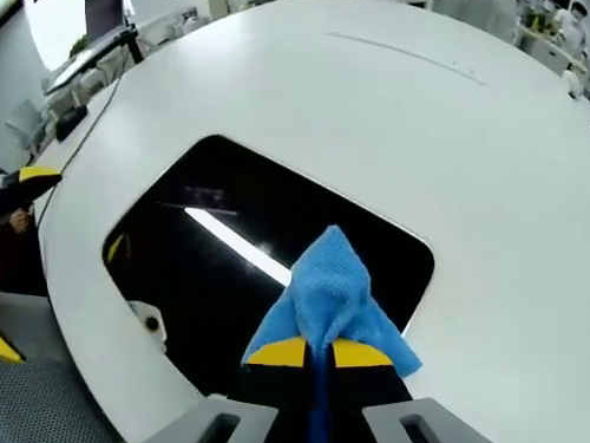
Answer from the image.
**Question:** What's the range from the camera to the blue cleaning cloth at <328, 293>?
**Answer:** 11.1 cm

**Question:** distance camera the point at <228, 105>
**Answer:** 25.9 cm

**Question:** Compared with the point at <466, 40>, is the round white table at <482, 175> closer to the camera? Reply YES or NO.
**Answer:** YES

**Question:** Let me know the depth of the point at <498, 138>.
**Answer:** 20.1 cm

